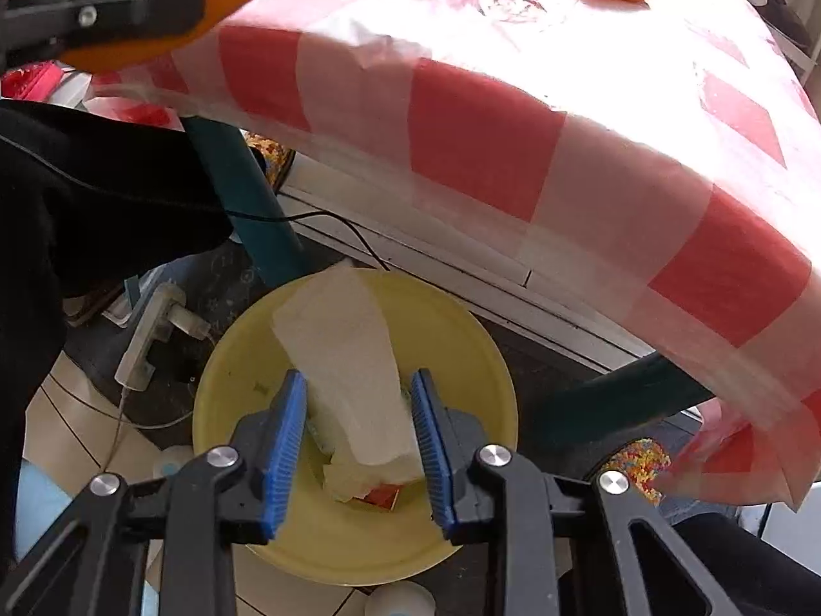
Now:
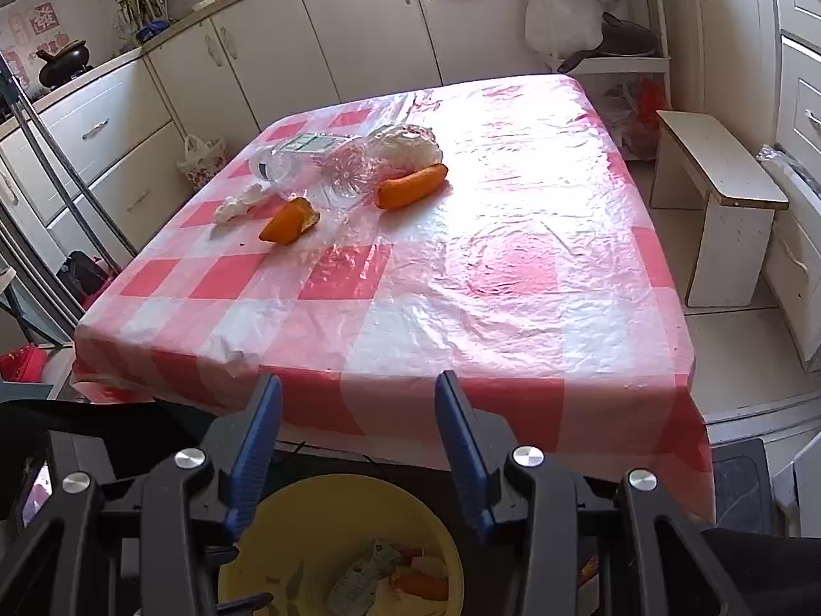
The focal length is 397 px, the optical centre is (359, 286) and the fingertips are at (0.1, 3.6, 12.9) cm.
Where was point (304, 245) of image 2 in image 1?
out of view
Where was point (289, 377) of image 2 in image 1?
[475, 89]
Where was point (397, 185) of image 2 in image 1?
out of view
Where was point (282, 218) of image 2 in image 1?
out of view
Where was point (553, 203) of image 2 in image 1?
[760, 83]
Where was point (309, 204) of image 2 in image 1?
out of view
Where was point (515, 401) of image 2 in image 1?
[765, 260]
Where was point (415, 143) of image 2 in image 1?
out of view
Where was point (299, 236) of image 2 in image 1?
out of view
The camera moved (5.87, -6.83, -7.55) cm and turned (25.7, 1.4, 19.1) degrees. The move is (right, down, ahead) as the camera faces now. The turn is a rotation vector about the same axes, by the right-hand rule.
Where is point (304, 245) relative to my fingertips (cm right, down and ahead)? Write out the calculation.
In image 1: out of view, so can't triangulate
Depth ~ 31.1 cm
Right of the camera = (x - centre x) * depth / focal length = (304 - 359) * 31.1 / 397 = -4.3 cm
Down from the camera = (y - centre y) * depth / focal length = (245 - 286) * 31.1 / 397 = -3.2 cm
From the fingertips = (right, down, depth) - fingertips = (-4.3, -3.2, 31.1) - (0.1, 3.6, 12.9) = (-4.4, -6.8, 18.2) cm
Between the fingers? no
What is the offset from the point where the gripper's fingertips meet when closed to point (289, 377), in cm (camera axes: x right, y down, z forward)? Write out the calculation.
In image 1: (475, 89)
Lens distortion: significant, but it mostly cancels in the depth
Corrected for the turn = (475, 89) rotated by (-25.7, -1.4, -19.1) degrees = (417, 257)
Parallax in x = 417 - 289 = 128 px
Pixels from centre = 417 - 359 = 58 px
Depth = (focal length * move right - pixels from centre * move ahead) / parallax = (397 * 5.87 - 58 * (-7.55)) / 128 = (2330.39 - (-437.9)) / 128 = 2768.29 / 128 = 21.6 cm
Right of the camera ~ -3.9 cm
Down from the camera ~ 5.1 cm
From the fingertips = (right, down, depth) - fingertips = (-3.9, 5.1, 21.6) - (0.1, 3.6, 12.9) = (-4.0, 1.5, 8.7) cm
Between the fingers? no
